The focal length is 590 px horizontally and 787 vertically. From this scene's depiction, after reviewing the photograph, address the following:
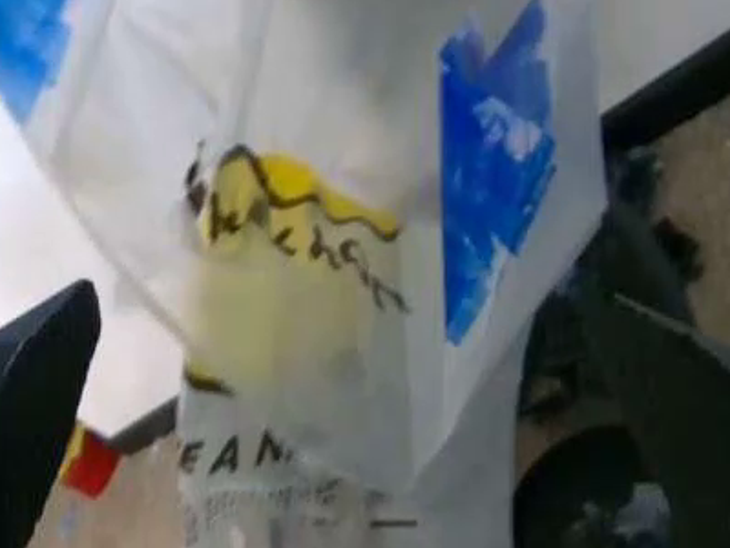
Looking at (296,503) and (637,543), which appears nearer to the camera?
(296,503)

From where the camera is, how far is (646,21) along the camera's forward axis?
52.1 cm

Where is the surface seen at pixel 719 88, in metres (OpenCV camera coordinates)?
(0.297, -0.117, 0.554)

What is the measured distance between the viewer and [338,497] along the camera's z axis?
0.318 meters

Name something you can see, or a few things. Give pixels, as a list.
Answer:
- bag [333,196]

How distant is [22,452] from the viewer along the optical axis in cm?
8.5

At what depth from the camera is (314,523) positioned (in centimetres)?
31.0

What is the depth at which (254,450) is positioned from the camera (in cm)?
28.0

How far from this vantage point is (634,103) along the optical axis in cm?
56.5

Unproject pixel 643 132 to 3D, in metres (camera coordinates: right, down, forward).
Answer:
(0.247, -0.095, 0.581)

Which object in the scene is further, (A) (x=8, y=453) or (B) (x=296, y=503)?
(B) (x=296, y=503)

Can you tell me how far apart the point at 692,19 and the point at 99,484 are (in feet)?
3.113

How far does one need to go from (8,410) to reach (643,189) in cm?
57.6

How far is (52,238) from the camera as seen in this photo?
650 mm

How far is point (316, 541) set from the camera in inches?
12.26

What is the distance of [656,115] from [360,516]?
0.408 m

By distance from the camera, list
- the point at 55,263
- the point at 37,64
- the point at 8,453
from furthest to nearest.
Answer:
the point at 55,263, the point at 37,64, the point at 8,453

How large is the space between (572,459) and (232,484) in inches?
13.29
